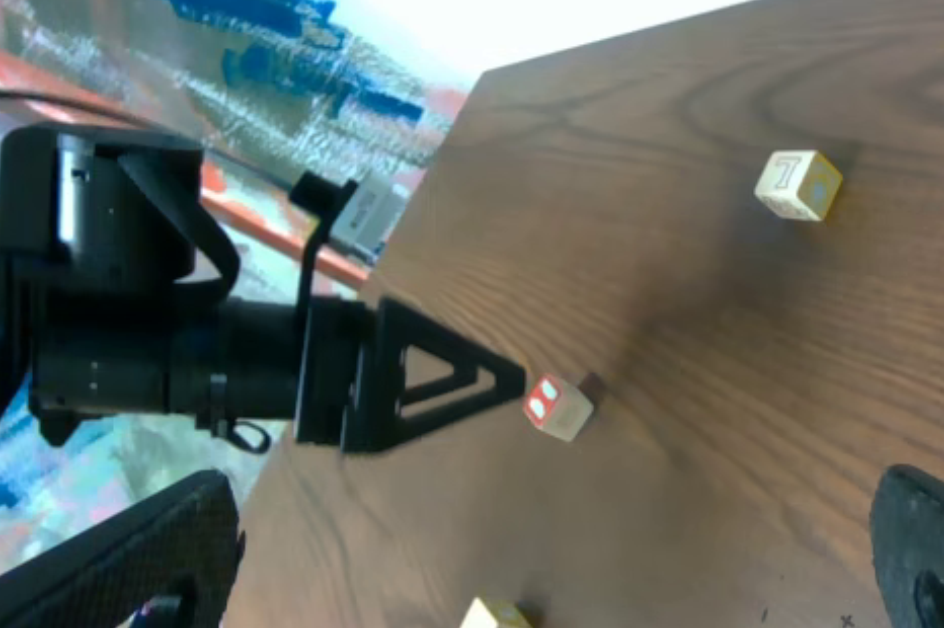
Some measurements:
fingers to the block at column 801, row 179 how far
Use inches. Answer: 12.3
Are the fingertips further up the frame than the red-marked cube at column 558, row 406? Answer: no
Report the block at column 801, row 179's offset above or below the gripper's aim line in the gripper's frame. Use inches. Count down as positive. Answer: 1.1
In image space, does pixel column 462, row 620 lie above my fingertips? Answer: no
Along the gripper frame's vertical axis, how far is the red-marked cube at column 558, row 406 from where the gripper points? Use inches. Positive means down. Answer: 7.2
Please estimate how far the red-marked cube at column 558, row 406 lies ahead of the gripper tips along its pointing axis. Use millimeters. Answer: 289
